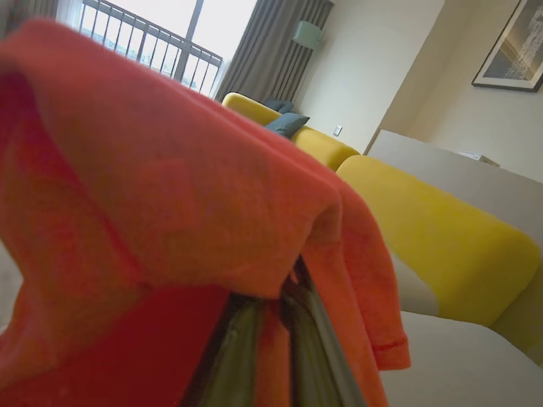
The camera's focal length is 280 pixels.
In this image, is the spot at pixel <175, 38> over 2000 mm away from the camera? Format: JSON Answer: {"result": true}
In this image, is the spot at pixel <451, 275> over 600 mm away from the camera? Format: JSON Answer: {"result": true}
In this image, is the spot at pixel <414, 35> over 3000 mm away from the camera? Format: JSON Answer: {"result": false}
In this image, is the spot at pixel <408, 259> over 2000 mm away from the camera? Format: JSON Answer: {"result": false}
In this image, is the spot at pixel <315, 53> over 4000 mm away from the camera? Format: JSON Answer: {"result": false}
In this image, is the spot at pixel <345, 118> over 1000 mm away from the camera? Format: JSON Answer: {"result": true}
